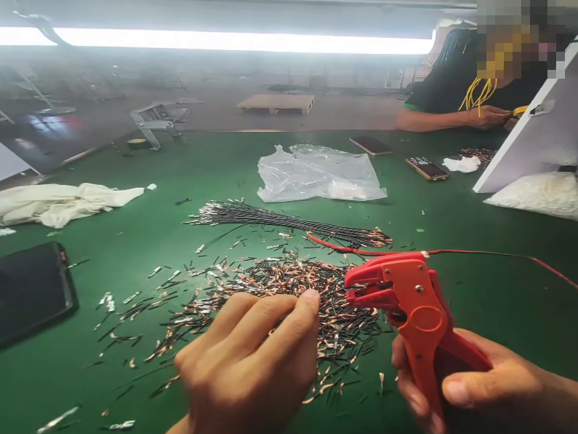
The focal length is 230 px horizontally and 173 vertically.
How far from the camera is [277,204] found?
46.6 cm

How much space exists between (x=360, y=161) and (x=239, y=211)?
32.5 centimetres

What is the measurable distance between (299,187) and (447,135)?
0.608 m

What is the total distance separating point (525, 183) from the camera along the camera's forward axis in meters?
0.332

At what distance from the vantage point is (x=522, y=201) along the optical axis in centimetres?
33.4

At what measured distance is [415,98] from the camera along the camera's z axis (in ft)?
2.250

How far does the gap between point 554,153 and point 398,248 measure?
357mm

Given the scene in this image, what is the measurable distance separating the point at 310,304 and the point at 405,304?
2.82 inches

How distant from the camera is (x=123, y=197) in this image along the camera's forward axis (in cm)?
51.9

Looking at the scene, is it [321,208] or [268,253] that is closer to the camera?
[268,253]

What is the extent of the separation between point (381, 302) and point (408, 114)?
2.796ft

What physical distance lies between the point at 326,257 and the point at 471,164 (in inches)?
18.80

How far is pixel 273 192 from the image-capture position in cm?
45.5

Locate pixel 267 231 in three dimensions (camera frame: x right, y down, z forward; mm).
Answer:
(-33, 30, 400)

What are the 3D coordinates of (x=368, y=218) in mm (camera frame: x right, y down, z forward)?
(141, 5, 394)

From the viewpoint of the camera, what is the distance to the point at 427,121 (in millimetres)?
649

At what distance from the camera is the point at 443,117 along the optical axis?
1.999 ft

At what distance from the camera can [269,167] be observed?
49.8 cm

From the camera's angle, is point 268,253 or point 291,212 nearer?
point 268,253

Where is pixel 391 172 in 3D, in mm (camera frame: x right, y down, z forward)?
(247, -144, 516)
